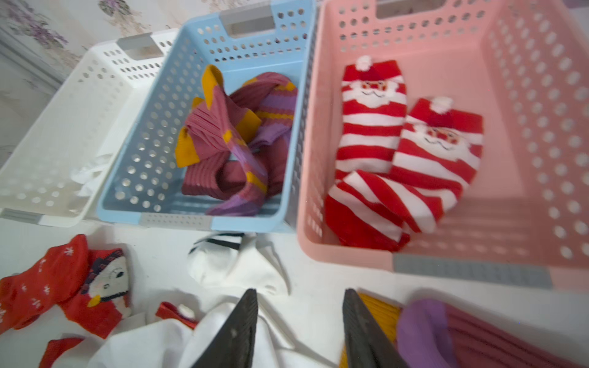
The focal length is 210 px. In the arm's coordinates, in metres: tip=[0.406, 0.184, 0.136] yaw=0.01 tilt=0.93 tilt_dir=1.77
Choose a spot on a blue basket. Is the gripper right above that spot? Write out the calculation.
Blue basket: at (152, 127)
Where the gripper would land: (328, 294)
Gap right in the picture: about -0.211 m
Gap up in the picture: about 0.181 m
Picture right, in the arm's axes = (cos(yaw), sin(yaw)) = (cos(0.01), sin(0.01)) = (1.000, 0.010)
Picture up, in the arm's axes = (-sin(yaw), cos(yaw)) = (-0.010, 1.000)
Move = gap right * picture right + gap up * picture up = -0.211 * (1.000, 0.010) + 0.181 * (-0.010, 1.000) = (-0.213, 0.179) m
Target = tip + move = (0.406, 0.184) + (-0.213, 0.179) = (0.193, 0.363) m
Distance to move = sqrt((-0.213)^2 + 0.179^2) = 0.278 m
Lined up (within 0.02 m)? 0.278 >= 0.02, so no
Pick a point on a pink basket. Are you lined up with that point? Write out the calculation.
Pink basket: at (525, 127)
Where the gripper would land: (328, 294)
Gap right in the picture: about 0.203 m
Gap up in the picture: about 0.139 m
Picture right, in the arm's axes = (cos(yaw), sin(yaw)) = (cos(0.01), sin(0.01)) = (1.000, 0.010)
Picture up, in the arm's axes = (-sin(yaw), cos(yaw)) = (-0.010, 1.000)
Move = gap right * picture right + gap up * picture up = 0.203 * (1.000, 0.010) + 0.139 * (-0.010, 1.000) = (0.202, 0.141) m
Target = tip + move = (0.406, 0.184) + (0.202, 0.141) = (0.608, 0.325) m
Distance to move = sqrt(0.202^2 + 0.141^2) = 0.246 m
Lined up (within 0.02 m)? 0.246 >= 0.02, so no
